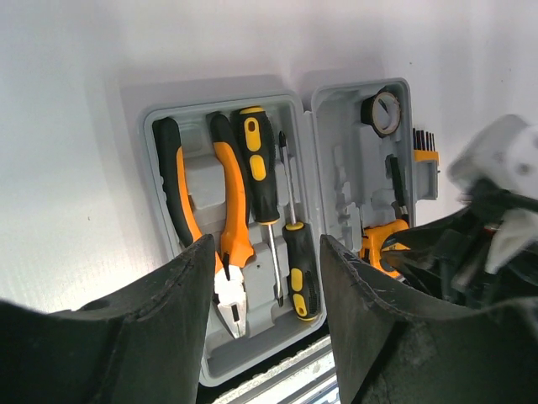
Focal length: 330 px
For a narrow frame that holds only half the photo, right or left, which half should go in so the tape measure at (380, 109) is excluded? Left.
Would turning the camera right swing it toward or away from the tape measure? Toward.
